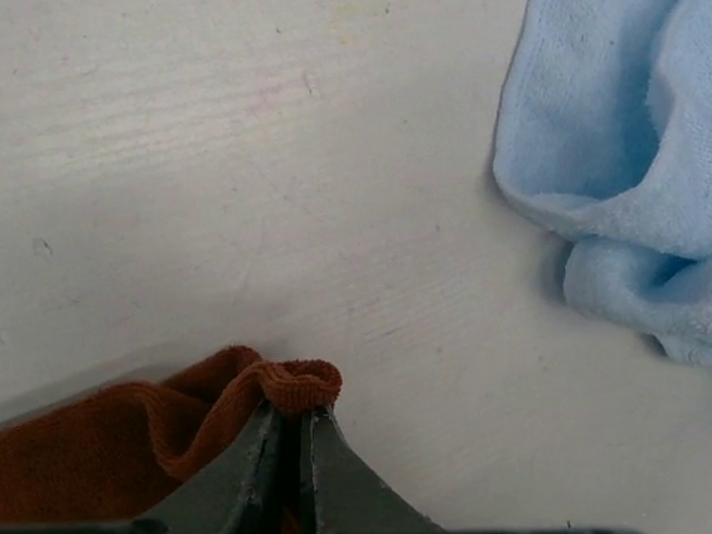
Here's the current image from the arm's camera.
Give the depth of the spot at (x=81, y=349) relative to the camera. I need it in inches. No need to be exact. 6 inches.
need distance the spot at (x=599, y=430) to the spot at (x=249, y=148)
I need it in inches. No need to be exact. 7 inches.
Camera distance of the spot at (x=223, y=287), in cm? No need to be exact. 17 centimeters.
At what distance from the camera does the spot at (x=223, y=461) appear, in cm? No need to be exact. 10 centimeters.
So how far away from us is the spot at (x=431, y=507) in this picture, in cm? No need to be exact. 21 centimeters.
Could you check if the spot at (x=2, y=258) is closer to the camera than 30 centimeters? Yes.
